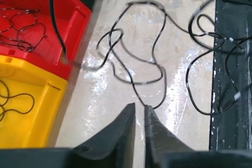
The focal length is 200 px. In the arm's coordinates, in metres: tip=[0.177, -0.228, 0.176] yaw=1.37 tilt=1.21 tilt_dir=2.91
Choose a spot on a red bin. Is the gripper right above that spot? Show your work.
Red bin: pixel (12, 32)
Going straight down, the gripper lands at: (132, 131)
Gap right in the picture ~ -0.200 m
Gap up in the picture ~ 0.149 m
Picture right, in the arm's axes = (cos(yaw), sin(yaw)) = (cos(1.37), sin(1.37)) = (0.199, 0.980)
Picture up, in the arm's axes = (-sin(yaw), cos(yaw)) = (-0.980, 0.199)
Move = gap right * picture right + gap up * picture up = -0.200 * (0.199, 0.980) + 0.149 * (-0.980, 0.199) = (-0.186, -0.166) m
New position = tip + move = (0.177, -0.228) + (-0.186, -0.166) = (-0.009, -0.394) m
Distance to move = sqrt((-0.186)**2 + (-0.166)**2) = 0.249 m
Lined up (within 0.02 m)? 0.249 >= 0.02, so no
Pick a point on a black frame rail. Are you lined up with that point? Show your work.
Black frame rail: pixel (242, 121)
Going straight down, the gripper lands at: (132, 131)
Gap right in the picture ~ 0.177 m
Gap up in the picture ~ 0.020 m
Picture right, in the arm's axes = (cos(yaw), sin(yaw)) = (cos(1.37), sin(1.37)) = (0.199, 0.980)
Picture up, in the arm's axes = (-sin(yaw), cos(yaw)) = (-0.980, 0.199)
Move = gap right * picture right + gap up * picture up = 0.177 * (0.199, 0.980) + 0.020 * (-0.980, 0.199) = (0.016, 0.177) m
New position = tip + move = (0.177, -0.228) + (0.016, 0.177) = (0.193, -0.051) m
Distance to move = sqrt(0.016**2 + 0.177**2) = 0.178 m
Lined up (within 0.02 m)? 0.178 >= 0.02, so no
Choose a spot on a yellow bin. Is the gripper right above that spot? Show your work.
Yellow bin: pixel (2, 101)
Going straight down, the gripper lands at: (132, 131)
Gap right in the picture ~ -0.188 m
Gap up in the picture ~ 0.038 m
Picture right, in the arm's axes = (cos(yaw), sin(yaw)) = (cos(1.37), sin(1.37)) = (0.199, 0.980)
Picture up, in the arm's axes = (-sin(yaw), cos(yaw)) = (-0.980, 0.199)
Move = gap right * picture right + gap up * picture up = -0.188 * (0.199, 0.980) + 0.038 * (-0.980, 0.199) = (-0.075, -0.177) m
New position = tip + move = (0.177, -0.228) + (-0.075, -0.177) = (0.102, -0.405) m
Distance to move = sqrt((-0.075)**2 + (-0.177)**2) = 0.192 m
Lined up (within 0.02 m)? 0.192 >= 0.02, so no
